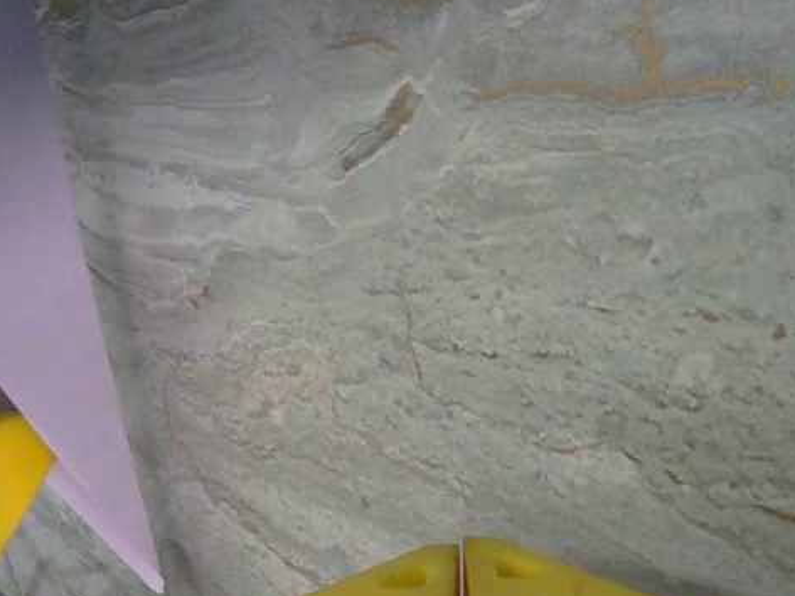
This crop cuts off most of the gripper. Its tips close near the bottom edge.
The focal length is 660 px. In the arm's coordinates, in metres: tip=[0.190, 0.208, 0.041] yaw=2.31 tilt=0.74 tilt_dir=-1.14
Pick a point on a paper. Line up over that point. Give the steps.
Paper: pixel (5, 313)
Spot straight below the gripper: (567, 497)
Error right in the picture ≈ -0.148 m
Error up in the picture ≈ 0.021 m
Picture right, in the arm's axes = (cos(yaw), sin(yaw)) = (cos(2.31), sin(2.31)) = (-0.674, 0.739)
Picture up, in the arm's axes = (-sin(yaw), cos(yaw)) = (-0.739, -0.674)
Move = error right × picture right + error up × picture up = -0.148 × (-0.674, 0.739) + 0.021 × (-0.739, -0.674) = (0.084, -0.124) m
Goal = tip + move = (0.190, 0.208) + (0.084, -0.124) = (0.274, 0.084) m
Distance to move = √(0.084² + (-0.124)²) = 0.150 m
Lined up to begin with (within 0.02 m)? 0.150 ≥ 0.02, so no
